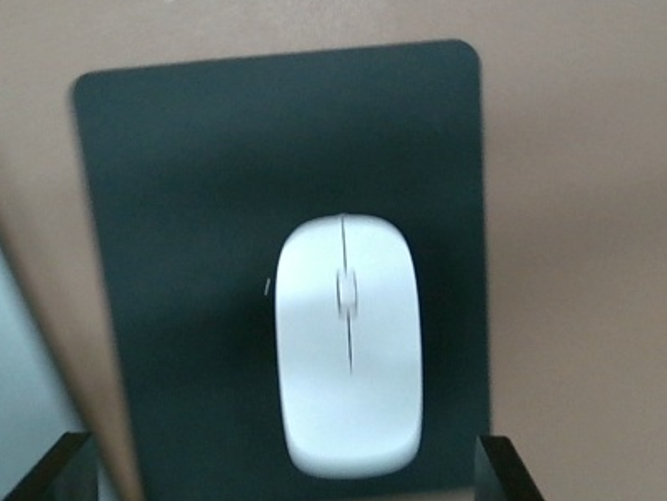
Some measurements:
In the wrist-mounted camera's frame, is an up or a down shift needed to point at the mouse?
Up.
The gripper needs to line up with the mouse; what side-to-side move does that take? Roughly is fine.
2 cm to the right.
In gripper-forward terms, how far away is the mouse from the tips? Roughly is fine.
10 cm.
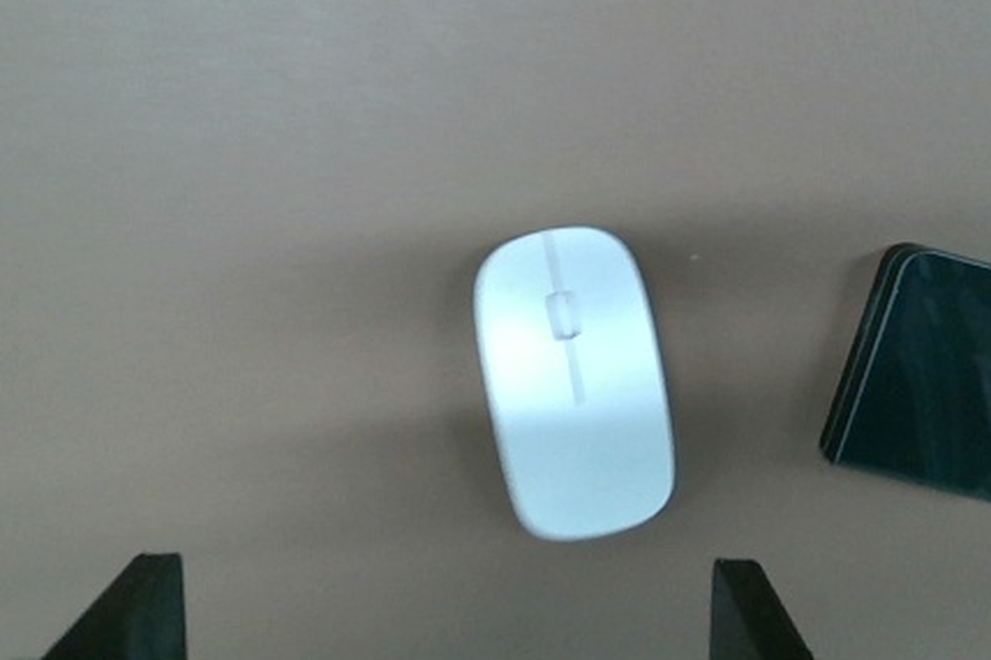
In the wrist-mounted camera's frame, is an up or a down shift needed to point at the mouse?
Up.
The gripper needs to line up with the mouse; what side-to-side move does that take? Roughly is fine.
3 cm to the right.
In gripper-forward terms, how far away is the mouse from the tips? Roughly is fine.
14 cm.
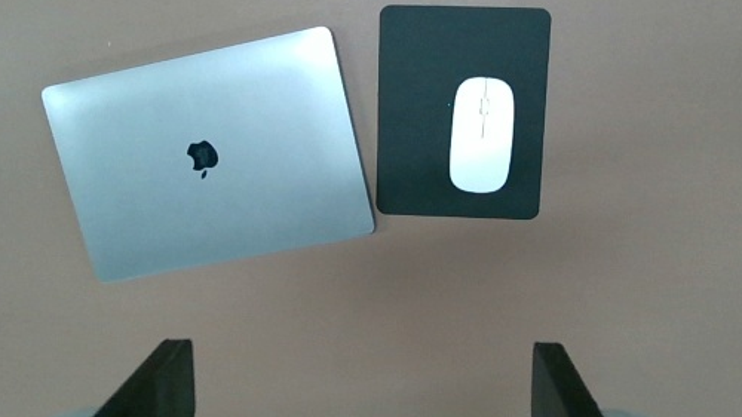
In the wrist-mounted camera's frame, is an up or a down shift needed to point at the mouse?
Up.
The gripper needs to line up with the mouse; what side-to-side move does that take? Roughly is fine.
9 cm to the right.
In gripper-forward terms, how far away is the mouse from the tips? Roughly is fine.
40 cm.
